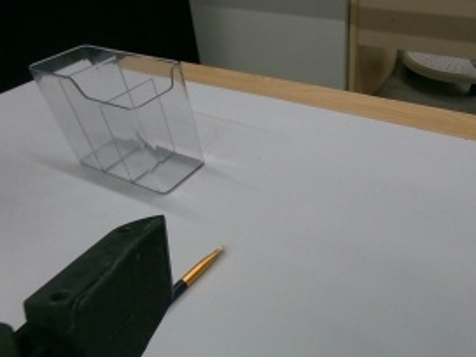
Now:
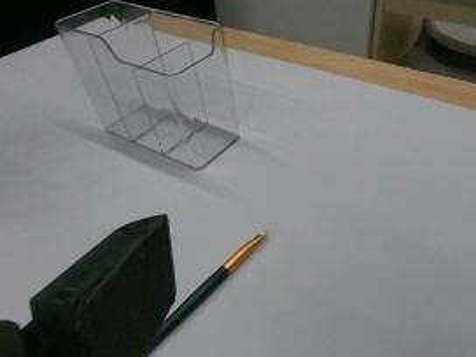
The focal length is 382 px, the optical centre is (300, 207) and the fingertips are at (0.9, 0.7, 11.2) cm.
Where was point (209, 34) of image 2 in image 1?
[168, 70]
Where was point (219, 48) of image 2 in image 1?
[178, 82]
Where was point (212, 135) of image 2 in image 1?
[178, 163]
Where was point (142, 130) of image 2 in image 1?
[113, 161]
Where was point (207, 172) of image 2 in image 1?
[172, 196]
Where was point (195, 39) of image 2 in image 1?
[159, 76]
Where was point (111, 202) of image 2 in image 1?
[81, 227]
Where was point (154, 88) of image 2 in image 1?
[120, 121]
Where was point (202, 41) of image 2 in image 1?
[165, 77]
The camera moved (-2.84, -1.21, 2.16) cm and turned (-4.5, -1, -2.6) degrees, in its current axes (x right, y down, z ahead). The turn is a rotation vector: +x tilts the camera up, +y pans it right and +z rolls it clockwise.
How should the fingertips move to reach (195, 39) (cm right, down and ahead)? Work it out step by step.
Match in image 1: (159, 76)
Lens distortion: small
Corrected for the turn = (159, 76) rotated by (4.5, 1, 2.6) degrees = (169, 36)
Shift in x = 169 − 195 = -26 px
Pixels from centre = 169 − 300 = -131 px
Depth = (focal length × move right − pixels from centre × move ahead) ÷ shift = (382 × (-2.84) − (-131) × 2.16) ÷ (-26) = (-1084.88 − (-282.96)) ÷ (-26) = -801.92 ÷ (-26) = 30.8 cm
Right of the camera = (x − centre x) × depth ÷ focal length = (195 − 300) × 30.8 ÷ 382 = -8.5 cm
Down from the camera = (y − centre y) × depth ÷ focal length = (39 − 207) × 30.8 ÷ 382 = -13.5 cm
Offset = (right, down, depth) − fingertips = (-8.5, -13.5, 30.8) − (0.9, 0.7, 11.2) = (-9.4, -14.2, 19.6) cm
Would the fingertips close on that exact spot? no
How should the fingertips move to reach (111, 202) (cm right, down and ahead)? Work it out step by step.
Match in image 1: (81, 227)
Lens distortion: small
Corrected for the turn = (81, 227) rotated by (4.5, 1, 2.6) degrees = (90, 187)
Shift in x = 90 − 111 = -21 px
Pixels from centre = 90 − 300 = -210 px
Depth = (focal length × move right − pixels from centre × move ahead) ÷ shift = (382 × (-2.84) − (-210) × 2.16) ÷ (-21) = (-1084.88 − (-453.6)) ÷ (-21) = -631.28 ÷ (-21) = 30.1 cm
Right of the camera ≈ -15.1 cm
Down from the camera ≈ -0.4 cm
Offset = (right, down, depth) − fingertips = (-15.1, -0.4, 30.1) − (0.9, 0.7, 11.2) = (-16.0, -1.1, 18.9) cm
Would the fingertips close on that exact spot? no
